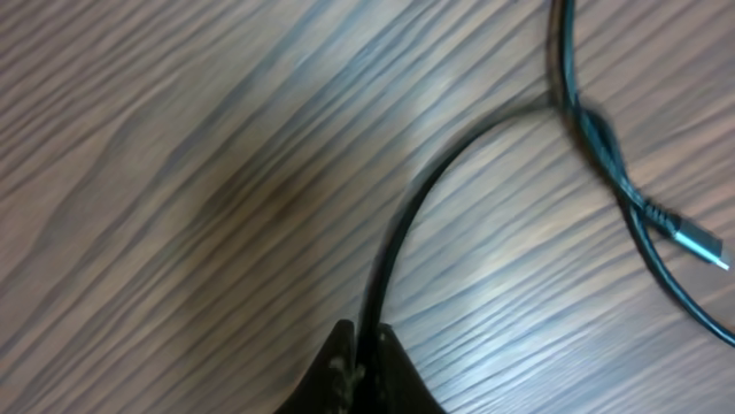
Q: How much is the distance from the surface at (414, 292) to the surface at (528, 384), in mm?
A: 67 millimeters
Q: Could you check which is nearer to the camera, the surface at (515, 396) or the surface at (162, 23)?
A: The surface at (162, 23)
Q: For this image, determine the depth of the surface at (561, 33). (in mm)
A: 134 millimeters
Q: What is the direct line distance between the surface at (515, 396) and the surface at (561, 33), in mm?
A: 147 millimeters
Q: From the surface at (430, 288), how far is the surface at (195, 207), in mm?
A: 97 millimeters
